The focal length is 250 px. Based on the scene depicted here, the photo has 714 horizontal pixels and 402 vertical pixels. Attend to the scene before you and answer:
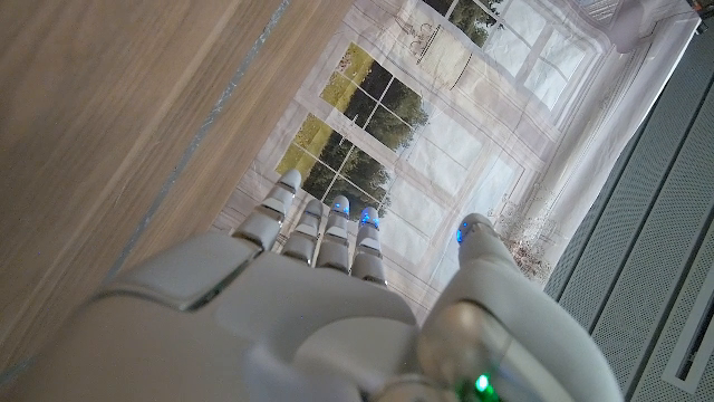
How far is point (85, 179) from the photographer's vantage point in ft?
0.649

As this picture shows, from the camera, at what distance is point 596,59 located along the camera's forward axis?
0.689 meters

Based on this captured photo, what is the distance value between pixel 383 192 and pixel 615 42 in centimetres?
76.9

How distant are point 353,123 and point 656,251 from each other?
1.509 m

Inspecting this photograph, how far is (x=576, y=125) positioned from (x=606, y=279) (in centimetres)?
98.6

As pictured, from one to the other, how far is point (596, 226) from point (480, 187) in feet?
4.168

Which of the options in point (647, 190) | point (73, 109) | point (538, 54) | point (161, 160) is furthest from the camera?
point (647, 190)

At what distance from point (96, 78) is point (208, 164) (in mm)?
214

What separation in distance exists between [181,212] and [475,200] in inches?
25.28

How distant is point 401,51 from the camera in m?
0.610

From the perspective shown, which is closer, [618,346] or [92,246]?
[92,246]

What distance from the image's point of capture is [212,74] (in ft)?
0.875

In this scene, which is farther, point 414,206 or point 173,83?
point 414,206

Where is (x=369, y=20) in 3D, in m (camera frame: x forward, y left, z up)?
(0.595, -0.020, 0.419)

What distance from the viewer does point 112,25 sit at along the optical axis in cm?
15.5

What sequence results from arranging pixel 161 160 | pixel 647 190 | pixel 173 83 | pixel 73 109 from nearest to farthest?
pixel 73 109 → pixel 173 83 → pixel 161 160 → pixel 647 190

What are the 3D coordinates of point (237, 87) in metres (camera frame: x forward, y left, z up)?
(0.328, 0.165, 0.149)

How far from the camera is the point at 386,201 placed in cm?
61.7

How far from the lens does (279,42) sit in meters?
0.366

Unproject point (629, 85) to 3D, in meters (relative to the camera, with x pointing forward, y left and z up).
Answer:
(0.703, -0.760, 0.325)

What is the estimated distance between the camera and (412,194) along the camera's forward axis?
2.054 feet

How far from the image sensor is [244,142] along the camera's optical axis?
45.4cm

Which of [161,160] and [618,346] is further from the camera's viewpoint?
[618,346]
